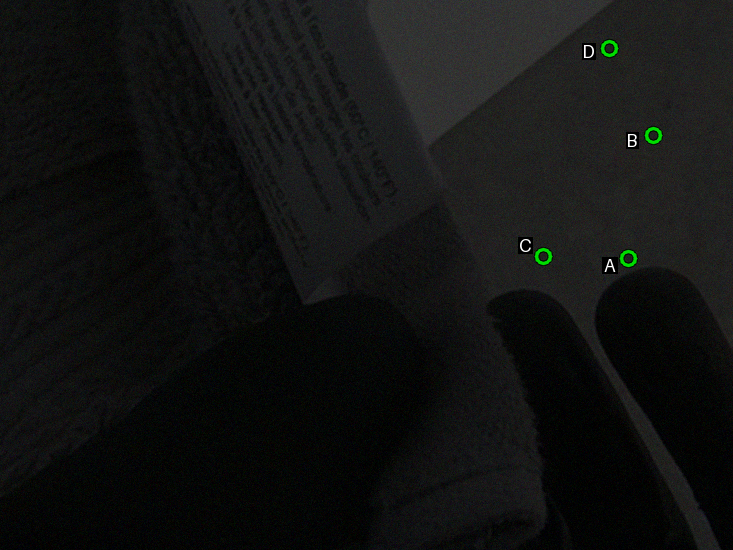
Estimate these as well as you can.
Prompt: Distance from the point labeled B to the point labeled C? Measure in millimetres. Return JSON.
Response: {"value_mm": 137}

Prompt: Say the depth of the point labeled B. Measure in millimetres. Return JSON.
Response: {"value_mm": 661}

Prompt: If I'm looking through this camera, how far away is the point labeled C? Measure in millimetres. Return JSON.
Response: {"value_mm": 701}

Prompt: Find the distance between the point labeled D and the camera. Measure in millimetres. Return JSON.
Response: {"value_mm": 677}

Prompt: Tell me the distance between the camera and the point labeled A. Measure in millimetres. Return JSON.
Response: {"value_mm": 669}

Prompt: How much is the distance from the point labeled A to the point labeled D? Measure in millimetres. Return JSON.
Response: {"value_mm": 179}

